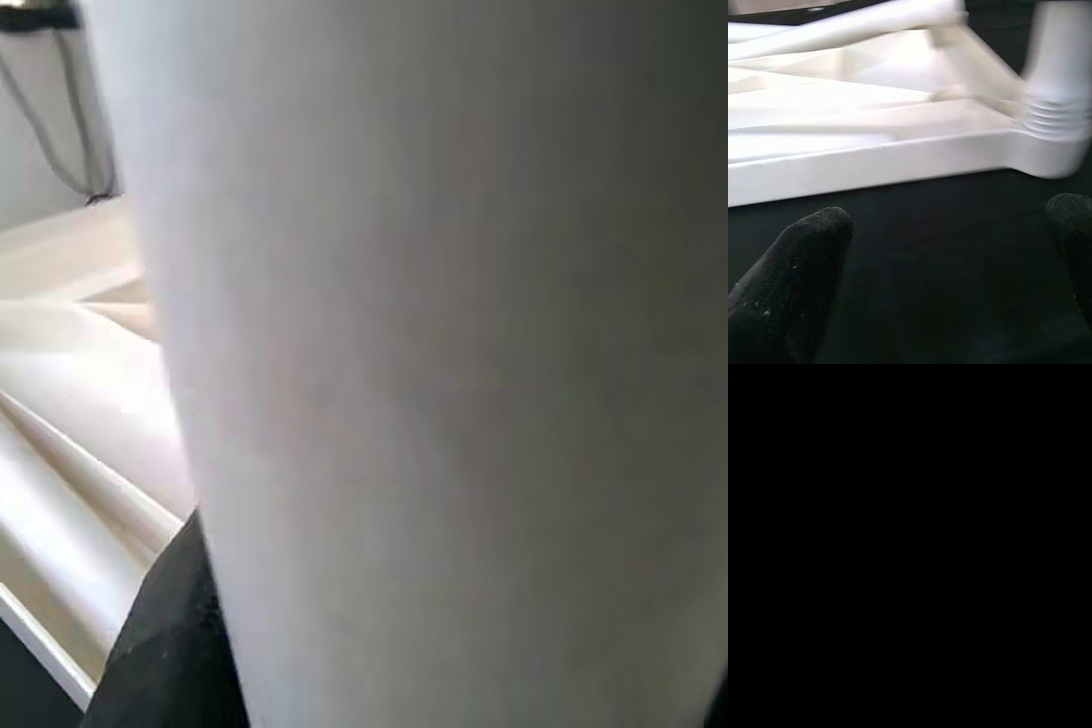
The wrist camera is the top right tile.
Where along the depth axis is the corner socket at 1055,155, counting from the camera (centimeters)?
18.9 centimeters
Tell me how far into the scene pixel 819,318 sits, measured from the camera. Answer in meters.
0.074 meters
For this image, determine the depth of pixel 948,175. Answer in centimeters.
22.2 centimeters
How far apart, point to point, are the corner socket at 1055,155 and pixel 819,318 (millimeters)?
170 millimeters
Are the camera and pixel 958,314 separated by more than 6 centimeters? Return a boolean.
True
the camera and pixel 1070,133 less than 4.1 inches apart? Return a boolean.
False
